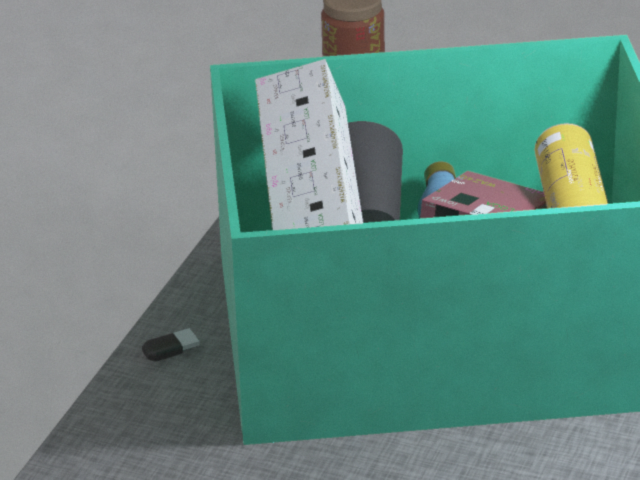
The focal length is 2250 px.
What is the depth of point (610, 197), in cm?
224.7
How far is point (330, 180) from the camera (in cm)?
195.8
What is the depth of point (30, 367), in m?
3.410
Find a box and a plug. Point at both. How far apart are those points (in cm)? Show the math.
Box: pixel (307, 149), depth ≈ 199.1 cm
Plug: pixel (169, 345), depth ≈ 210.7 cm
Offset in the image plane ≈ 22.1 cm
Depth offset = 210.7 - 199.1 = 11.6 cm
Distance = √(offset in the image plane² + depth offset²) = √(22.1² + 11.6²) = 25.0 cm
